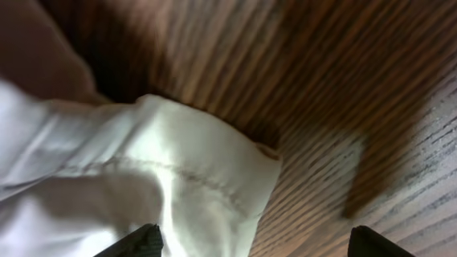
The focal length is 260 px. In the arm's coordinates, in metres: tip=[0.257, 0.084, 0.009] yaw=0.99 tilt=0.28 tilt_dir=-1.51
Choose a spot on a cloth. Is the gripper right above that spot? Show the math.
Cloth: pixel (113, 167)
Where the gripper would land: (261, 211)
Gap right in the image ≈ -0.047 m
Gap up in the image ≈ 0.026 m
Image right, in the arm's axes = (cos(yaw), sin(yaw)) = (cos(0.99), sin(0.99)) = (0.549, 0.836)
Image up, in the arm's axes = (-sin(yaw), cos(yaw)) = (-0.836, 0.549)
Move = gap right · image right + gap up · image up = -0.047 · (0.549, 0.836) + 0.026 · (-0.836, 0.549) = (-0.048, -0.025) m
Target = tip + move = (0.257, 0.084) + (-0.048, -0.025) = (0.209, 0.059) m
Distance to move = √((-0.048)² + (-0.025)²) = 0.054 m
Lined up (within 0.02 m)? 0.054 ≥ 0.02, so no
